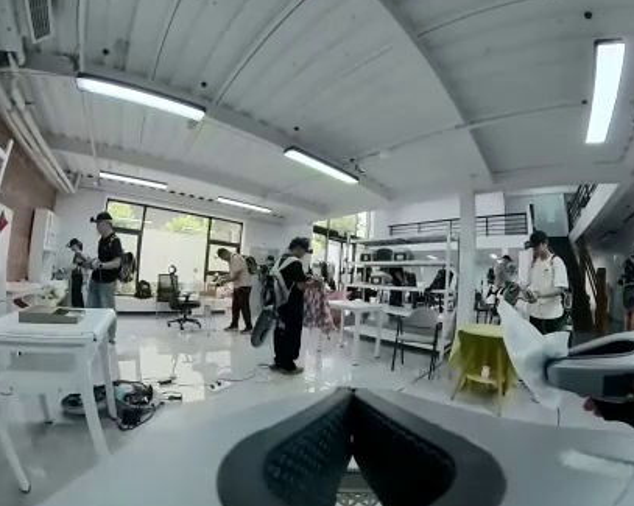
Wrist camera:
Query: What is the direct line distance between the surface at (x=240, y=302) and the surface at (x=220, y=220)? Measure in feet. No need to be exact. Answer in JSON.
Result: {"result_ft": 7}
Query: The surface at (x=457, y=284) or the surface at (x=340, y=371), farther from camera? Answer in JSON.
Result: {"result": "surface at (x=457, y=284)"}
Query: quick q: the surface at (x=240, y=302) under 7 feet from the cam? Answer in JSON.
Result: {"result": false}
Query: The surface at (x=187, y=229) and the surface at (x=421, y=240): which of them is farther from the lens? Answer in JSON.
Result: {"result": "surface at (x=187, y=229)"}
